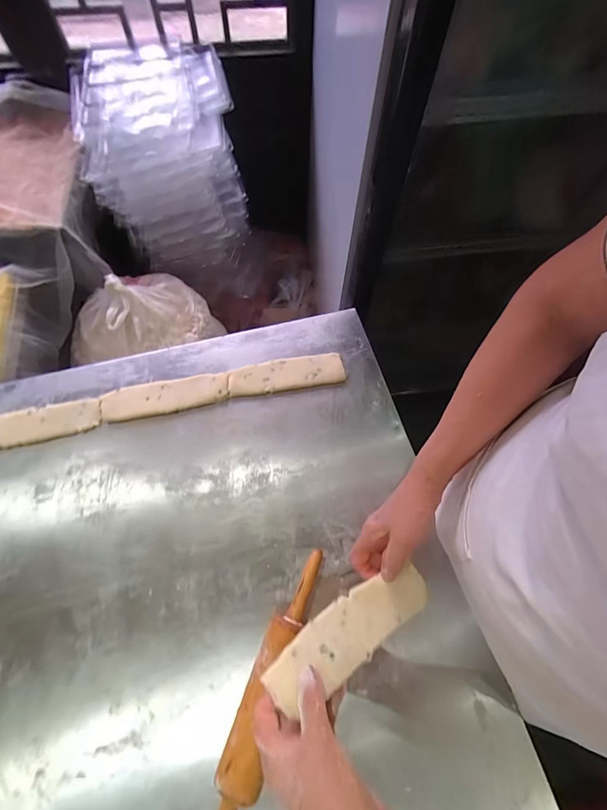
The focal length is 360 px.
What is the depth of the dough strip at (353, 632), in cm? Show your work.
Opposite edges: (273, 704), (415, 567)
Actual size ≈ 20.7 cm
Size in pixels = √((415 − 273)² + (704 − 567)²) = 197 px
Distance = focal length × actual size ÷ size in pixels = 360 × 20.7 ÷ 197 = 37.8 cm
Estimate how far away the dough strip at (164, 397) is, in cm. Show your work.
Opposite edges: (99, 408), (227, 387)
Actual size ≈ 21.2 cm
Size in pixels = √((227 − 99)² + (408 − 387)²) = 130 px
Distance = focal length × actual size ÷ size in pixels = 360 × 21.2 ÷ 130 = 58.7 cm
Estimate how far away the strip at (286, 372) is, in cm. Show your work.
Opposite edges: (227, 385), (344, 366)
Actual size ≈ 20.1 cm
Size in pixels = √((344 − 227)² + (385 − 366)²) = 119 px
Distance = focal length × actual size ÷ size in pixels = 360 × 20.1 ÷ 119 = 60.8 cm
